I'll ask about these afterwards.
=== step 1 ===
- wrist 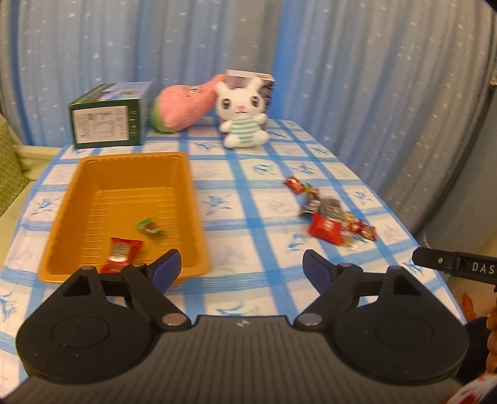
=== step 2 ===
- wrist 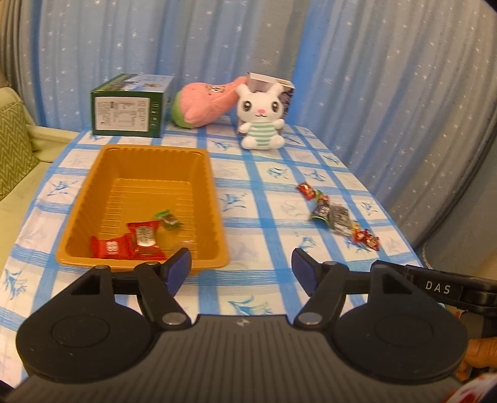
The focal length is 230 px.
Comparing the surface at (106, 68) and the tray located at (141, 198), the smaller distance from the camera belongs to the tray located at (141, 198).
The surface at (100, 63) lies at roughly 30.0 inches from the camera.
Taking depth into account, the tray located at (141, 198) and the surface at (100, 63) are 32.6 inches apart.
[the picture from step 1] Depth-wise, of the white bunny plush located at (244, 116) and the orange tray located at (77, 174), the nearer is the orange tray.
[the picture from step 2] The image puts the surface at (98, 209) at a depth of 12.7 inches.
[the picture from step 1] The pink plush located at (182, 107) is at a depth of 22.8 inches.
